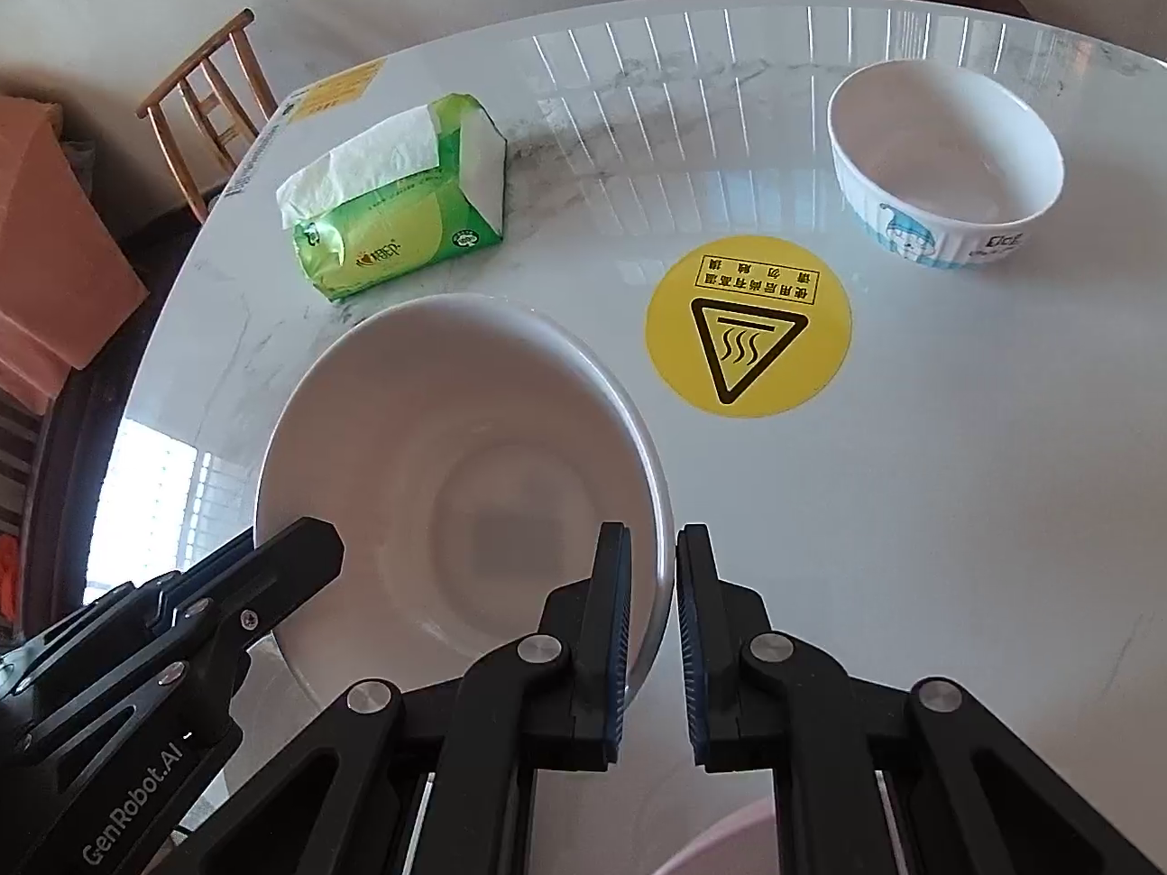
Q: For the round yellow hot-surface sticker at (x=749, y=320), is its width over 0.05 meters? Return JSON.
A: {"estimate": true}
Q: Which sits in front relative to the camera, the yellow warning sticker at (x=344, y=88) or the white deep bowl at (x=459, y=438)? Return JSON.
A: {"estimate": "white deep bowl"}
